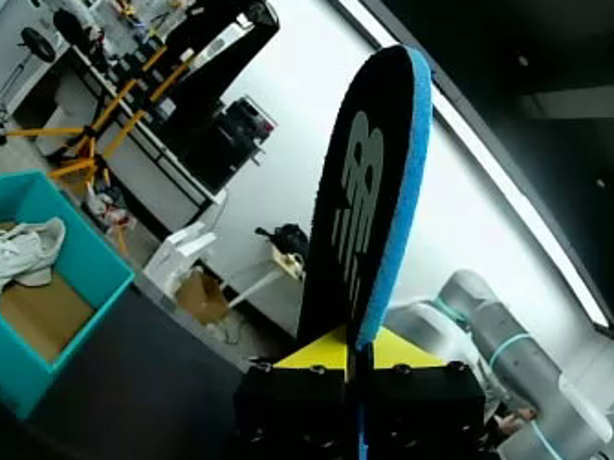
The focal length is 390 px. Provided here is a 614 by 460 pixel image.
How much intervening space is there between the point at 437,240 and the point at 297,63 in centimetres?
201.5

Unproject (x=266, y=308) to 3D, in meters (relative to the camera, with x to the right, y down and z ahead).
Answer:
(-0.367, 0.703, 3.401)

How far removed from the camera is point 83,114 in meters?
2.802

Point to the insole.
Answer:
(372, 189)

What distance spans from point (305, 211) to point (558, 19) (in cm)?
249.2

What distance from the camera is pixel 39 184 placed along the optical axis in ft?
2.142

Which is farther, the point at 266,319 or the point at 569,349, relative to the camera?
the point at 569,349

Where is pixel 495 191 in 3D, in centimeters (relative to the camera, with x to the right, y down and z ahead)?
(182.9, -34.5, 344.5)

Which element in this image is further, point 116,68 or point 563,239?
point 563,239

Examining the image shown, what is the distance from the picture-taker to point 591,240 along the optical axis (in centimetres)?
319.2

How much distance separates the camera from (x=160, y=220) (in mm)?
3169

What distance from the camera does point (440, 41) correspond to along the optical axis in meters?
2.690

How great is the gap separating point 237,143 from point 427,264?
201.1 cm

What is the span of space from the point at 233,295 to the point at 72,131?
6.190ft

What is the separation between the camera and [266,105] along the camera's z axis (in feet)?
9.963

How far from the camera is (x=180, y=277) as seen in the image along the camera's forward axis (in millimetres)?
2634

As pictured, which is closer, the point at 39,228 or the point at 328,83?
the point at 39,228

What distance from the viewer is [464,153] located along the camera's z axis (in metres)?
3.330
